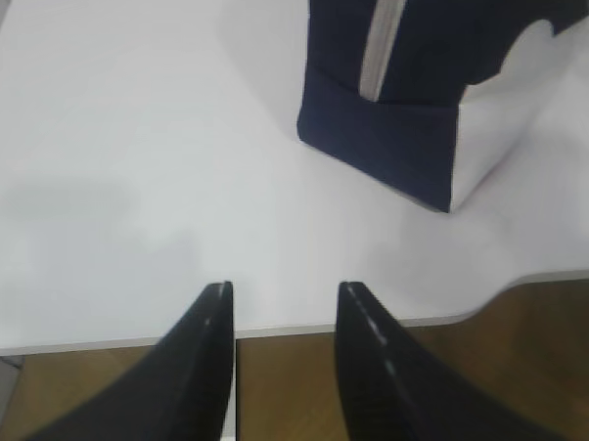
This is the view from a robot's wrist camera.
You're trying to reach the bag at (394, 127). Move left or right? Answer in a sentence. From the hand's current position, the bag at (394, 127) is to the right.
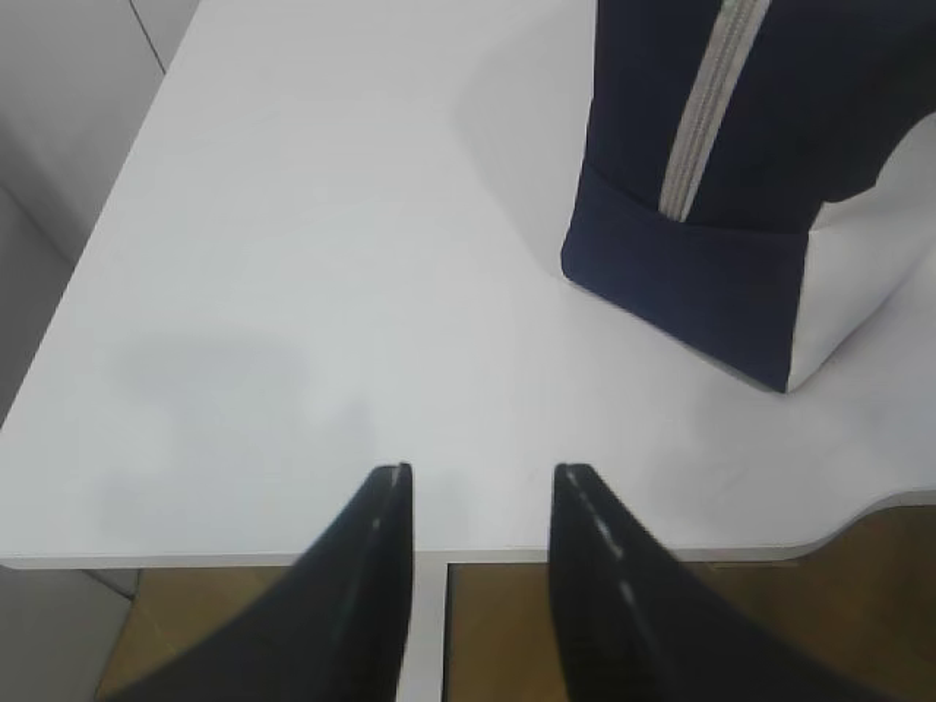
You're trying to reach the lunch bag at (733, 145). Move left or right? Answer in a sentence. From the hand's current position, the lunch bag at (733, 145) is to the right.
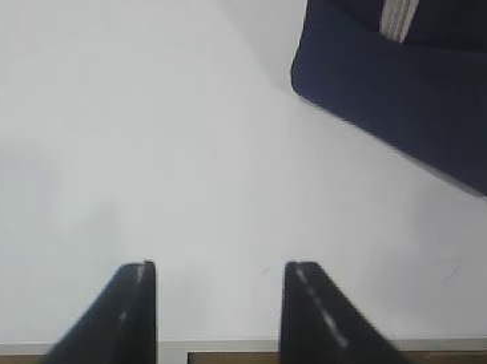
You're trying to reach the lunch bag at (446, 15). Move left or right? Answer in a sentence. From the hand's current position, the lunch bag at (446, 15) is to the right.
